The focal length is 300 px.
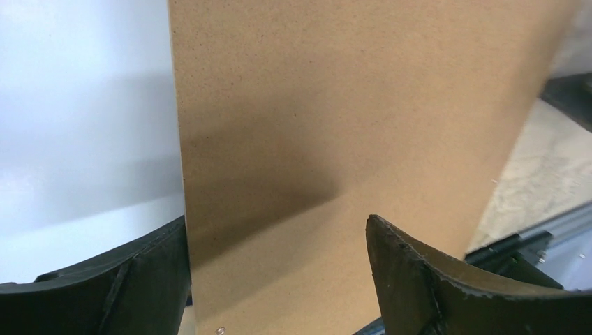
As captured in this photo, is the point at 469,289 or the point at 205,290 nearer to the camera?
the point at 469,289

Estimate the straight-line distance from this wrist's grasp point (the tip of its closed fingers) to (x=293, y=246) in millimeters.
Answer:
27

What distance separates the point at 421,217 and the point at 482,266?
8.61 inches

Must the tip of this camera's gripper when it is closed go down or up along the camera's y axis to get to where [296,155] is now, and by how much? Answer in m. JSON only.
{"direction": "up", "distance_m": 0.031}

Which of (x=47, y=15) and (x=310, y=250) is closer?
(x=47, y=15)

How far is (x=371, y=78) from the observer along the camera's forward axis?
0.469 ft

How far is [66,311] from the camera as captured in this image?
61 millimetres

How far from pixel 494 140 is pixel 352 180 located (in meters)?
0.160

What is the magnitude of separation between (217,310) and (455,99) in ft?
0.626

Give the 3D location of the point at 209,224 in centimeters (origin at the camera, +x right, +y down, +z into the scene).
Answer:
(-4.0, 2.4, 13.3)

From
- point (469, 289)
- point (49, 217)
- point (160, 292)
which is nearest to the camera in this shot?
point (469, 289)

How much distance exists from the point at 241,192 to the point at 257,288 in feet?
0.222

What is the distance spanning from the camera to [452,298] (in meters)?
0.068

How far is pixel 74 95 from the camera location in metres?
0.127

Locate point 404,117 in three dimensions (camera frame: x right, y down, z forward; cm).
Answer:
(5.9, -3.0, 16.9)

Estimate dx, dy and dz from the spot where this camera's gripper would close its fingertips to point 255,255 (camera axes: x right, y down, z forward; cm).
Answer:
(-1.5, 2.0, 0.8)

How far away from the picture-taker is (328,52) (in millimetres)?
125

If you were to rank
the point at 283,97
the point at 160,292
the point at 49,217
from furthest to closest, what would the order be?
the point at 49,217 > the point at 283,97 > the point at 160,292

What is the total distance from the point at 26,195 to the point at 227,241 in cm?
9.5

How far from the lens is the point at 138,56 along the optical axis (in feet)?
0.429

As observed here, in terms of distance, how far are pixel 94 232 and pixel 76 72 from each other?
0.272 feet

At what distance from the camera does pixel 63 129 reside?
0.430ft

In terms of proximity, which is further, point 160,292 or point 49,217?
point 49,217

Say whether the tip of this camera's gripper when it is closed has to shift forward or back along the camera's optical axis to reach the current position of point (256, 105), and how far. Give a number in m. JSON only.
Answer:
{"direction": "back", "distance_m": 0.030}

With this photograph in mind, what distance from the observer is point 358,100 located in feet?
0.475

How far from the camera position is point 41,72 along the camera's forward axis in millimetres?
119

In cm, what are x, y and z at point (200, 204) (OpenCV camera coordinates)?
(-4.2, 1.5, 12.6)
